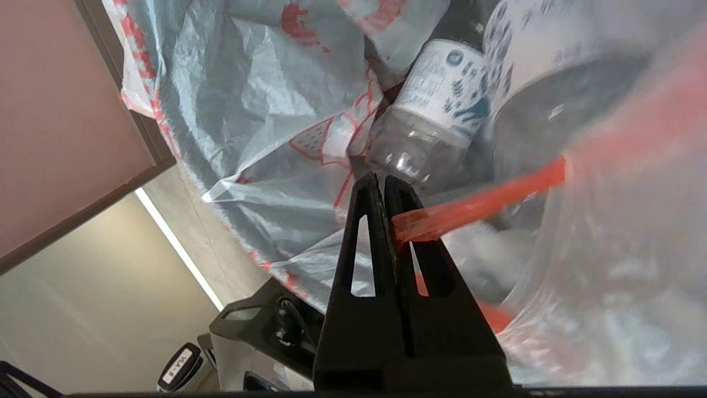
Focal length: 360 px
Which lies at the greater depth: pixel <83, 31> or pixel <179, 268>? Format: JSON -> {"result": "pixel <179, 268>"}
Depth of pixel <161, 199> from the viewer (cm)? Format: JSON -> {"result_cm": 93.9}
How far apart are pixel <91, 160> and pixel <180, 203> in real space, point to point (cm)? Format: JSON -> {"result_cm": 29.8}
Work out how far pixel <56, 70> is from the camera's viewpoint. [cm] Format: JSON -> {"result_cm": 52.9}
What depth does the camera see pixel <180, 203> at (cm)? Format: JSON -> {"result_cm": 89.2}
